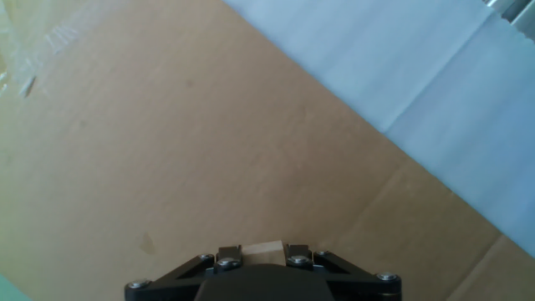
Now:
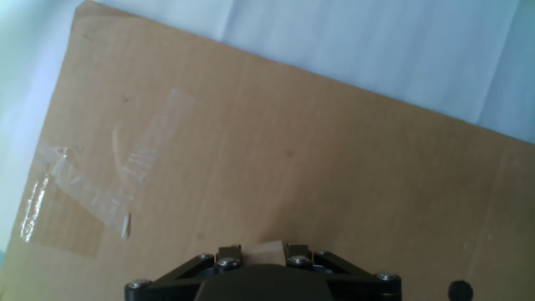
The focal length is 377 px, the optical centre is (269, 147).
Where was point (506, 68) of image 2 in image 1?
[439, 89]
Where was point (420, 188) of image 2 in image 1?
[298, 168]
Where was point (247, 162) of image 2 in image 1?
[150, 76]
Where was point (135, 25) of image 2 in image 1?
out of view
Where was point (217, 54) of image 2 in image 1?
out of view
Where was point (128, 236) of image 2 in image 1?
[26, 97]
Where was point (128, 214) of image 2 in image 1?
[33, 78]
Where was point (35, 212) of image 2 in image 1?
out of view
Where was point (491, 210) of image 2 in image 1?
[361, 221]
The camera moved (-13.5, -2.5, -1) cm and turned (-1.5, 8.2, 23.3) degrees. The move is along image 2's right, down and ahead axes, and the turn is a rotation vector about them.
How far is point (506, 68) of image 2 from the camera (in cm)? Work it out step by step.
Same point in image 1: (439, 89)
Lens distortion: small
Without the rotation = (439, 89) rotated by (1.5, -8.2, -23.3) degrees = (343, 32)
Shift in x = 343 - 506 = -163 px
Pixels from centre = 343 - 269 = 74 px
Depth = (focal length * move right - pixels from centre * move ahead) / shift = (377 * (-13.5) - 74 * (-1)) / (-163) = (-5089.5 - (-74)) / (-163) = -5015.5 / (-163) = 30.8 cm
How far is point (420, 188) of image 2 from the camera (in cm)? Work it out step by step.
Same point in image 1: (298, 168)
Lens distortion: small
Without the rotation = (298, 168) rotated by (1.5, -8.2, -23.3) degrees = (249, 156)
Shift in x = 249 - 420 = -171 px
Pixels from centre = 249 - 269 = -20 px
Depth = (focal length * move right - pixels from centre * move ahead) / shift = (377 * (-13.5) - (-20) * (-1)) / (-171) = (-5089.5 - 20) / (-171) = -5109.5 / (-171) = 29.9 cm
